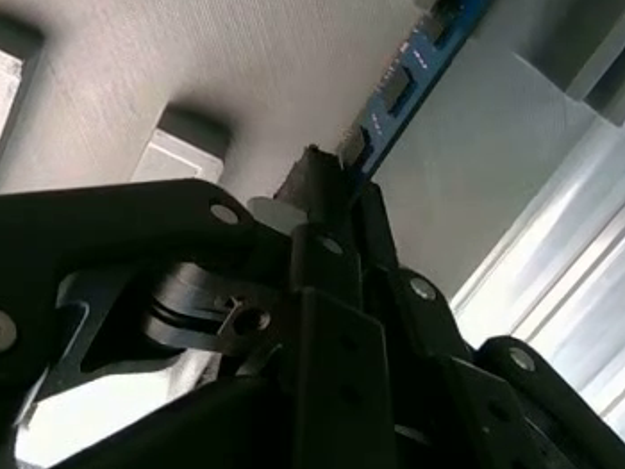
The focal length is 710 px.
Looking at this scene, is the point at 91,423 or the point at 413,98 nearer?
the point at 413,98

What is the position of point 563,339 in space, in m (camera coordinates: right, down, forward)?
(0.073, 0.031, 0.210)

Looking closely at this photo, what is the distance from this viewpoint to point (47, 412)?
22.1 cm

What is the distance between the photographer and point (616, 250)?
0.641ft

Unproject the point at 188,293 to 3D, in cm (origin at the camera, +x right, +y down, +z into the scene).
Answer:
(-2.0, 0.9, 11.1)

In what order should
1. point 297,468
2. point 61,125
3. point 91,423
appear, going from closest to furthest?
point 297,468 → point 61,125 → point 91,423

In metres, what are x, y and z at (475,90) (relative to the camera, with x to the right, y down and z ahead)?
(0.038, -0.033, 0.166)

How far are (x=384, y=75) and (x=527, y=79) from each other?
0.037m

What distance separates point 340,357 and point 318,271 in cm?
2.4

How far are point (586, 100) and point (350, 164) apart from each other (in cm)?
5.0

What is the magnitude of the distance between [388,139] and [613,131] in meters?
0.068

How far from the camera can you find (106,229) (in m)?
0.098

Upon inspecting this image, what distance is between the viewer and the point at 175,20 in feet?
0.508

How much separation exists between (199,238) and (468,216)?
3.71 inches

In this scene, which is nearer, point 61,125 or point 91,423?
point 61,125

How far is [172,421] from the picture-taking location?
0.255 ft

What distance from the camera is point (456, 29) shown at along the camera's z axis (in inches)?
5.25

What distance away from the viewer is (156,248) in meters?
0.102

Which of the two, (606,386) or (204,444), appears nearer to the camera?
(204,444)

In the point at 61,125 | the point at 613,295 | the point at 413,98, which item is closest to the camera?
the point at 413,98

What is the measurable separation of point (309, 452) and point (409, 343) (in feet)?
0.144

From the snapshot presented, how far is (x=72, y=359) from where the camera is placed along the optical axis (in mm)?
102

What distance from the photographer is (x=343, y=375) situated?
8.8 centimetres
